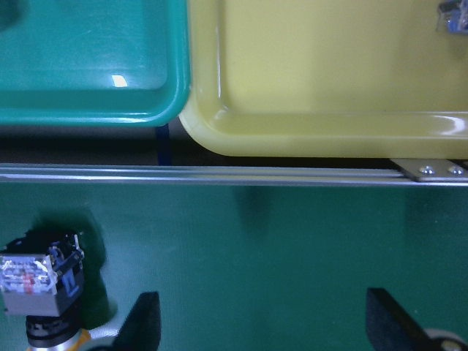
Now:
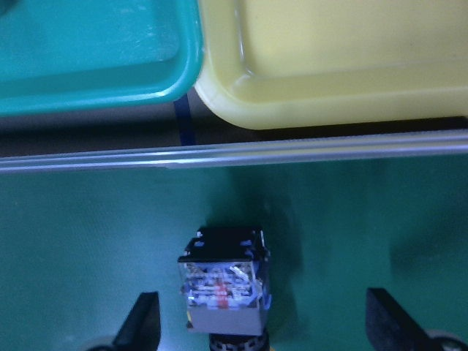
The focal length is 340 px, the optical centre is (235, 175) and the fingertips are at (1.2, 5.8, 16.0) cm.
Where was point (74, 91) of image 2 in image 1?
[65, 108]
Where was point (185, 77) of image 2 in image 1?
[172, 107]
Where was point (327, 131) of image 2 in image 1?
[284, 162]
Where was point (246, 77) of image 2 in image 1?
[223, 111]
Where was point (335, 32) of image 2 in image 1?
[295, 83]
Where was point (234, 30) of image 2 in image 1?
[215, 72]
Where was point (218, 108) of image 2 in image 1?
[197, 135]
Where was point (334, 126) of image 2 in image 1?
[290, 158]
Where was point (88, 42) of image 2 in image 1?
[82, 66]
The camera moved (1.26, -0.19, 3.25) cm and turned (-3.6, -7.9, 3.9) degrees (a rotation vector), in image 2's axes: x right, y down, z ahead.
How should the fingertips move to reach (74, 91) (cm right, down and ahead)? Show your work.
Match in image 1: (65, 108)
Lens distortion: small
Corrected for the turn = (65, 108) rotated by (3.6, 7.9, -3.9) degrees = (114, 100)
Shift in x = 114 - 74 = 40 px
Pixels from centre = 114 - 235 = -121 px
Depth = (focal length · move right - pixels from centre · move ahead) / shift = (340 · 1.26 - (-121) · 3.25) / 40 = (428.4 - (-393.25)) / 40 = 821.65 / 40 = 20.5 cm
Right of the camera = (x - centre x) · depth / focal length = (74 - 235) · 20.5 / 340 = -9.7 cm
Down from the camera = (y - centre y) · depth / focal length = (91 - 175) · 20.5 / 340 = -5.1 cm
From the fingertips = (right, down, depth) - fingertips = (-9.7, -5.1, 20.5) - (1.2, 5.8, 16.0) = (-10.9, -10.9, 4.5) cm
Between the fingers? no
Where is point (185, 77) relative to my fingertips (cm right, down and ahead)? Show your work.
Match in image 1: (172, 107)
Lens distortion: small
Corrected for the turn = (172, 107) rotated by (3.6, 7.9, -3.9) degrees = (214, 89)
Shift in x = 214 - 185 = 29 px
Pixels from centre = 214 - 235 = -21 px
Depth = (focal length · move right - pixels from centre · move ahead) / shift = (340 · 1.26 - (-21) · 3.25) / 29 = (428.4 - (-68.25)) / 29 = 496.65 / 29 = 17.1 cm
Right of the camera = (x - centre x) · depth / focal length = (185 - 235) · 17.1 / 340 = -2.5 cm
Down from the camera = (y - centre y) · depth / focal length = (77 - 175) · 17.1 / 340 = -4.9 cm
From the fingertips = (right, down, depth) - fingertips = (-2.5, -4.9, 17.1) - (1.2, 5.8, 16.0) = (-3.7, -10.7, 1.1) cm
Between the fingers? no
